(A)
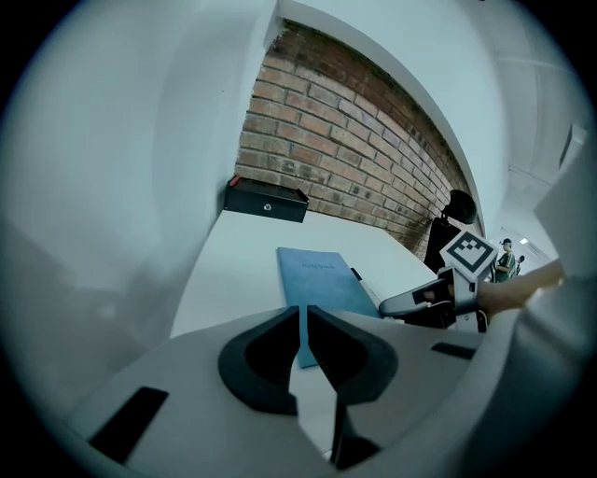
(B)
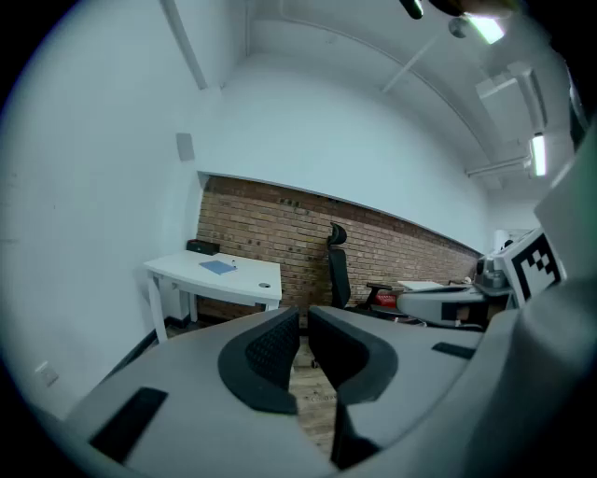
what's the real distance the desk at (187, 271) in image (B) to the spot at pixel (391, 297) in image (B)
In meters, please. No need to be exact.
1.92
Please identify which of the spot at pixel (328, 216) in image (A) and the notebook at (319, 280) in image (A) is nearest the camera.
notebook at (319, 280) in image (A)
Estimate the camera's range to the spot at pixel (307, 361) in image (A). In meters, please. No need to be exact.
0.13
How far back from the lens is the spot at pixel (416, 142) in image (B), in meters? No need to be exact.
1.30
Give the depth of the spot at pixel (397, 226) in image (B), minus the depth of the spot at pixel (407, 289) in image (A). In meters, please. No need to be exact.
1.15
